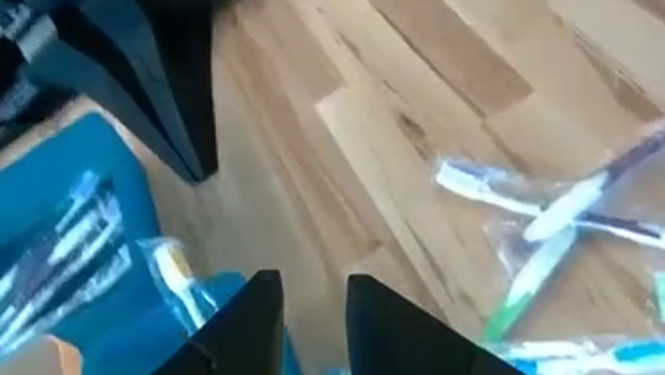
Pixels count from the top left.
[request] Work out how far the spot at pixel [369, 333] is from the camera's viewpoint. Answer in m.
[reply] Looks like 0.086 m.
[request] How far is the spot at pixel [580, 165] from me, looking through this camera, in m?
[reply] It's roughly 0.376 m from the lens.
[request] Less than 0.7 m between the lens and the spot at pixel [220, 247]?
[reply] yes
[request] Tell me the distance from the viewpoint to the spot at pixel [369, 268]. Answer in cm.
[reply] The spot at pixel [369, 268] sits about 38.9 cm away.
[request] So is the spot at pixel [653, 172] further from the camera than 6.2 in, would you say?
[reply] yes
